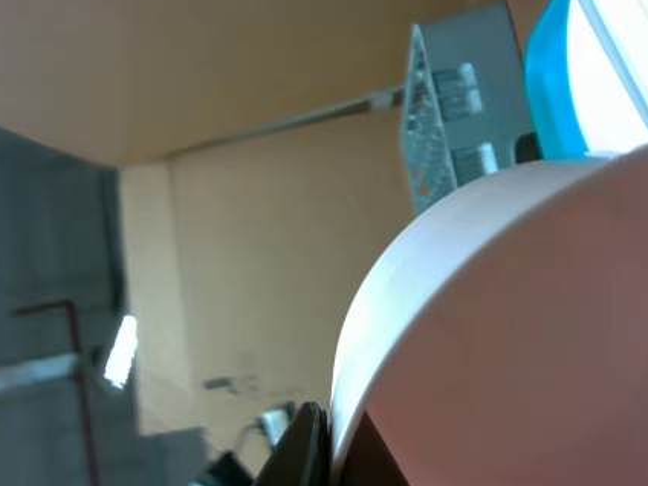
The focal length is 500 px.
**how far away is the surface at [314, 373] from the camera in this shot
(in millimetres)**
1116 millimetres.

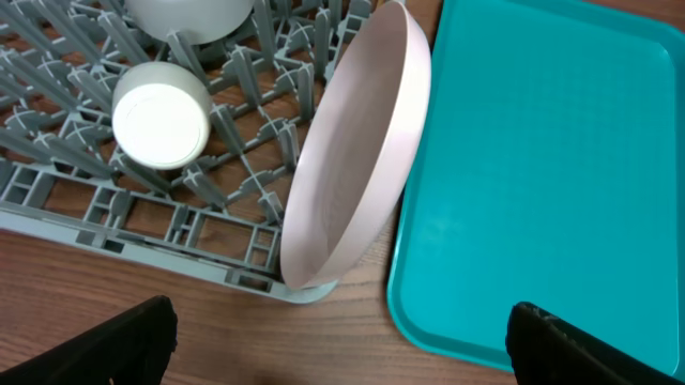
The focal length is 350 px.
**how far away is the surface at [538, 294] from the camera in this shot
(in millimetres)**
327 millimetres.

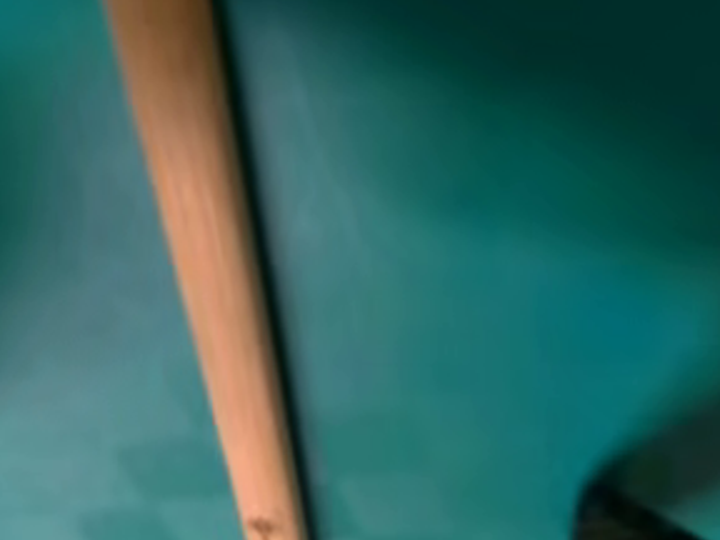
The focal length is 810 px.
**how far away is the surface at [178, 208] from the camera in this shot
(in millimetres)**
70 millimetres.

